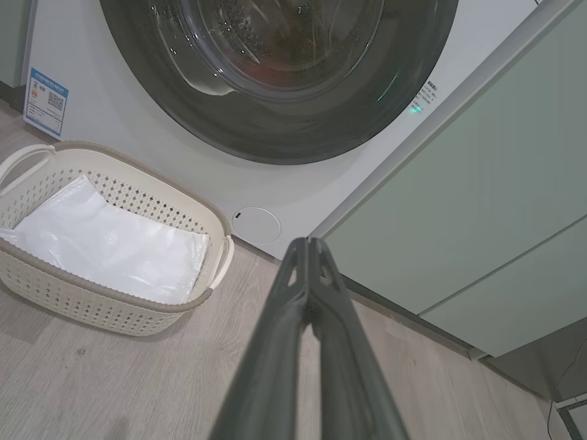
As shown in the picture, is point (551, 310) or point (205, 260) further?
point (551, 310)

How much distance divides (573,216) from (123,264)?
2.956 feet

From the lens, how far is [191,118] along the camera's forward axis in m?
0.51

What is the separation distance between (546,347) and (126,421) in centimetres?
122.7

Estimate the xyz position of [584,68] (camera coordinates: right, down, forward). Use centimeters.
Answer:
(45.8, -24.0, 41.4)

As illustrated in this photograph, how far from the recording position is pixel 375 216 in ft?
2.12

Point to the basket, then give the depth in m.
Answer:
(79, 299), 0.403 m

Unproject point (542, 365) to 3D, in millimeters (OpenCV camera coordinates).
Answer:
(929, 549, 1038)

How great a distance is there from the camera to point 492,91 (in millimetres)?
455

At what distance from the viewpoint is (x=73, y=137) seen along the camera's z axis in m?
0.61

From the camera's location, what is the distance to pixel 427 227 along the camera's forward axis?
25.76 inches

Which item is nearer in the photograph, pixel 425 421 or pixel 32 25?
pixel 32 25

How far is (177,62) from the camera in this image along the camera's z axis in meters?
0.47

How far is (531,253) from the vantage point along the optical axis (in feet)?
2.24

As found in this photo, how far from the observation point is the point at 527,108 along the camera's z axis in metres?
0.47

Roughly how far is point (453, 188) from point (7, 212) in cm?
72.5

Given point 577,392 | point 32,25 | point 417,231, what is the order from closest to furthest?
point 32,25
point 417,231
point 577,392

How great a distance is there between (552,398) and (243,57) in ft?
5.74
